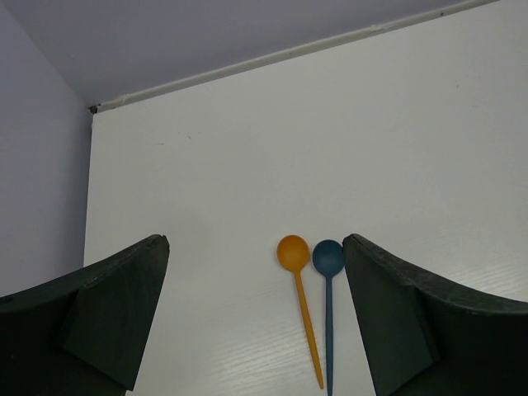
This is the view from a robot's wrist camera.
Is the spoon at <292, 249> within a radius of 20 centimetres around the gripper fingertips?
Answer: No.
